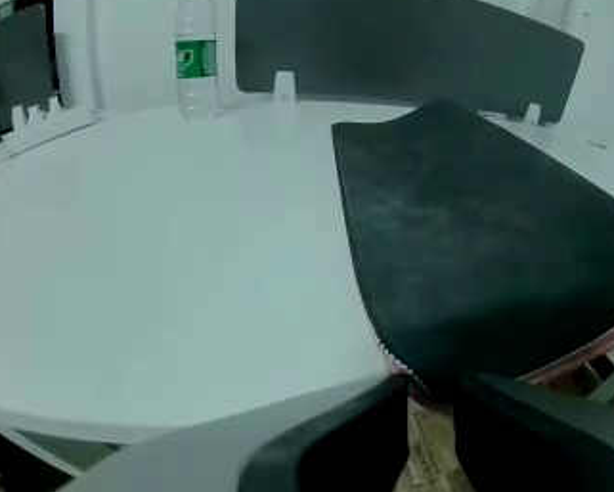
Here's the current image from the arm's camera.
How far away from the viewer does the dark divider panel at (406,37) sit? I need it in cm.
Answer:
47.3
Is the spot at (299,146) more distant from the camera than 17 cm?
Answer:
yes
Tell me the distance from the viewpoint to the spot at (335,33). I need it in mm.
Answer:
481
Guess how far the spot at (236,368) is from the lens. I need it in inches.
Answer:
4.9
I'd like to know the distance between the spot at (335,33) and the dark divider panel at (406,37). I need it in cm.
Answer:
13.9
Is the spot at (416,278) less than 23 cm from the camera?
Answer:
yes
